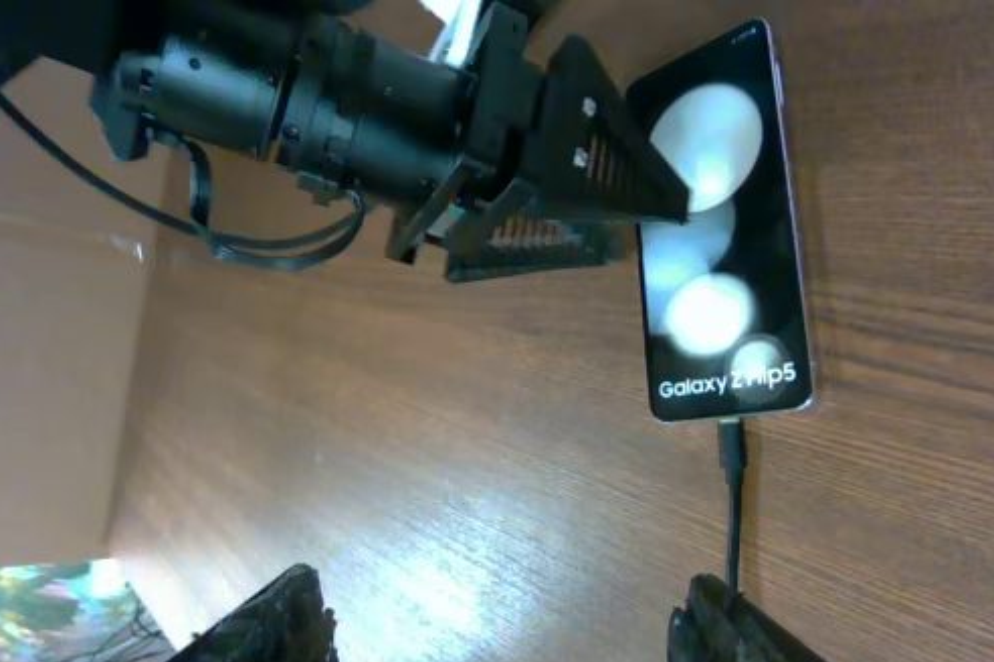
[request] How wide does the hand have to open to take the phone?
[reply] Just about 7 cm.
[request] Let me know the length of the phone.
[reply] My estimate is 17 cm.
